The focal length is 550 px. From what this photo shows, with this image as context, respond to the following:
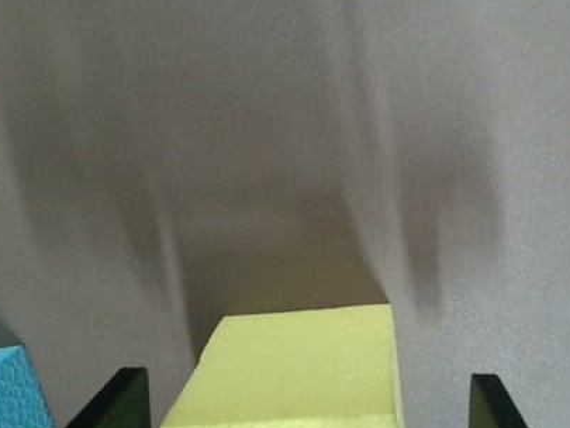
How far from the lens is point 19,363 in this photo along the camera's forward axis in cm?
20.9

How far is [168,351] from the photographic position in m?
0.204

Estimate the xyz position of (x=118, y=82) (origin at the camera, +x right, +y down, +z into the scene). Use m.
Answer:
(-0.054, -0.043, 0.183)

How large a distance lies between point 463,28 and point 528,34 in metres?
0.020

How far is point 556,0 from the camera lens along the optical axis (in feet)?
0.502

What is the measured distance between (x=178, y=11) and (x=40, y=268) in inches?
4.05

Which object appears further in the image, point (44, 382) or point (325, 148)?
point (44, 382)

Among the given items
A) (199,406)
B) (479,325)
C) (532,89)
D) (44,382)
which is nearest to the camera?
(199,406)

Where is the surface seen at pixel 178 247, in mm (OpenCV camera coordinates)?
(-36, 11, 193)

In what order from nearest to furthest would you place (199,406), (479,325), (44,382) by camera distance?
(199,406) → (479,325) → (44,382)

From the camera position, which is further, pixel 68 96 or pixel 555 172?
pixel 68 96

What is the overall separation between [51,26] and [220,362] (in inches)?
4.71

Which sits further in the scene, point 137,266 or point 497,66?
point 137,266

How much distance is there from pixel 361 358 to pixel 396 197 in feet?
0.177

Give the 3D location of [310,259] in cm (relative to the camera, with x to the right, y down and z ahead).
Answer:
(0.9, 1.5, 18.6)

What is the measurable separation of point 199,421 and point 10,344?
0.117 metres

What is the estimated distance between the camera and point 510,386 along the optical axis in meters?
0.185

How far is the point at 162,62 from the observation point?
179mm

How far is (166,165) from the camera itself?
0.187m

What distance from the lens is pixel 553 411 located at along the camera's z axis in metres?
0.184

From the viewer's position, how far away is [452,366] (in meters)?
0.186

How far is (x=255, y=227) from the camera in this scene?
186mm

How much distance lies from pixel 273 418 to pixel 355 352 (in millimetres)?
36
